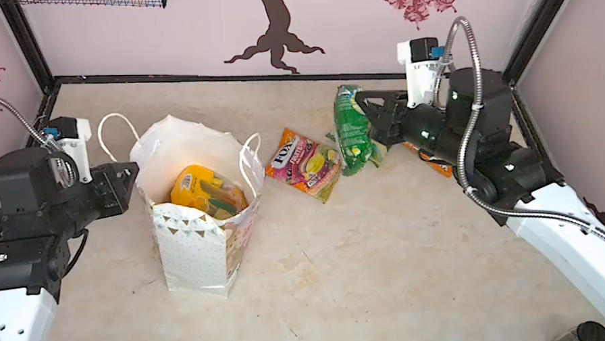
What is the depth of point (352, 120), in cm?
74.7
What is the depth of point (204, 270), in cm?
79.5
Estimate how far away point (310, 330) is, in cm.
84.6
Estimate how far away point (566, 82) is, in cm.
110.3
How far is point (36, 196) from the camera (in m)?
0.541
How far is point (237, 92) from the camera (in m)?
1.214
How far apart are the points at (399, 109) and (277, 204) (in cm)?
43.5
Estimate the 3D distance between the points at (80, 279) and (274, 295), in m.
0.361
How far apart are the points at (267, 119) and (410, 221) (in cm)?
39.1
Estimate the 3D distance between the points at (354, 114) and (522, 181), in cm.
26.6
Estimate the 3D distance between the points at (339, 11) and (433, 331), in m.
0.704
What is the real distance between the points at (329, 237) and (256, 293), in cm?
18.0
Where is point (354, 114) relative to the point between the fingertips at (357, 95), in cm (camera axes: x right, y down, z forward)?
-0.5, 2.9, -0.1
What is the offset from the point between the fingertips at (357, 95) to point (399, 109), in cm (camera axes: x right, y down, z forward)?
3.6, 2.4, -9.8
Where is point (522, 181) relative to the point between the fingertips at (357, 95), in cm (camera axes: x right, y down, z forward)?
13.7, 10.6, -21.1
